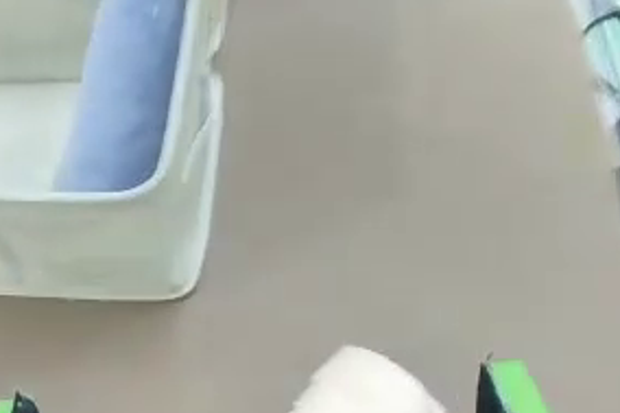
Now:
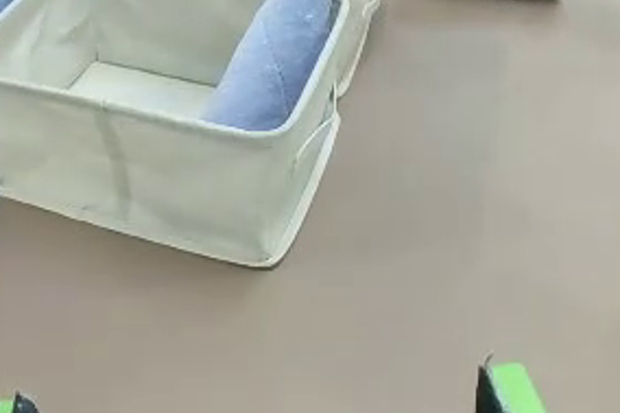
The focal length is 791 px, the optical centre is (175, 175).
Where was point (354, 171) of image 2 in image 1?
[252, 143]
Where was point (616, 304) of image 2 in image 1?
[571, 229]
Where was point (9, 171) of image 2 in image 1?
out of view
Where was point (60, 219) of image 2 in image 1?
out of view
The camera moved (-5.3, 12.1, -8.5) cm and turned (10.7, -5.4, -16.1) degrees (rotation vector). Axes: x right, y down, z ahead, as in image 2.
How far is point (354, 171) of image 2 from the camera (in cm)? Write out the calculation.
Match in image 1: (252, 143)
Lens distortion: small
Without the rotation = (252, 143) rotated by (-10.7, 5.4, 16.1) degrees = (314, 324)
Parallax in y = 324 - 171 = 153 px
Pixels from centre = 324 - 175 = 149 px
Depth = (focal length × move down - pixels from centre × move ahead) / parallax = (791 × 12.1 - 149 × (-8.5)) / 153 = (9571.1 - (-1266.5)) / 153 = 10837.6 / 153 = 70.8 cm
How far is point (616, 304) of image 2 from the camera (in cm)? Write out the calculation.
Match in image 1: (571, 229)
Lens distortion: too large to triangulate
Depth ≈ 58.6 cm
